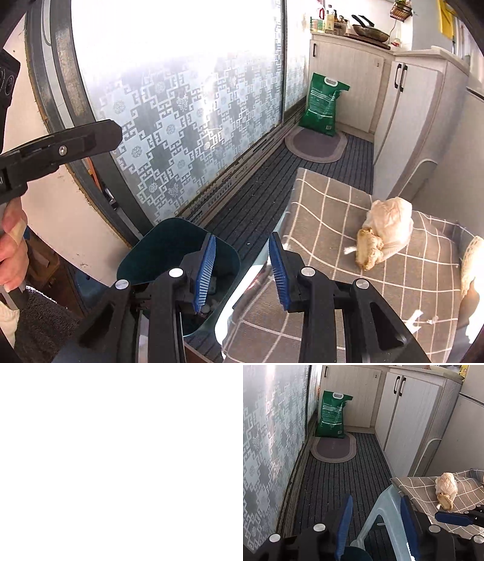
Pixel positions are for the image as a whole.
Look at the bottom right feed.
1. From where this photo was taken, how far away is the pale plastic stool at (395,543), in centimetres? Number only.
28.6
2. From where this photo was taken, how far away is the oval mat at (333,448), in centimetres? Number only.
124.1
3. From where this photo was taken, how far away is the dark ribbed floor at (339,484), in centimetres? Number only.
93.4
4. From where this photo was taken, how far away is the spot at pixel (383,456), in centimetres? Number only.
127.2
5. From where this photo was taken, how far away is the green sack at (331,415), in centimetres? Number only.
130.2
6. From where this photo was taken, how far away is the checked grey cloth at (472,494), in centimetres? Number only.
33.8
